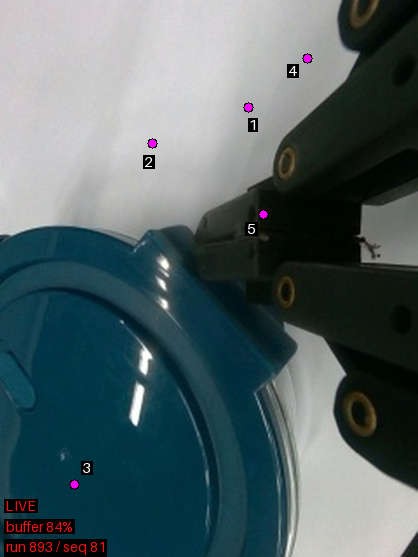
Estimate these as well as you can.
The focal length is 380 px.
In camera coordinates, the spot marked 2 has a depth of 17.8 cm.
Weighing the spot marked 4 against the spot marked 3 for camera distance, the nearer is the spot marked 3.
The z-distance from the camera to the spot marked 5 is 7.3 cm.
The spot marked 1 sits 15.6 cm from the camera.
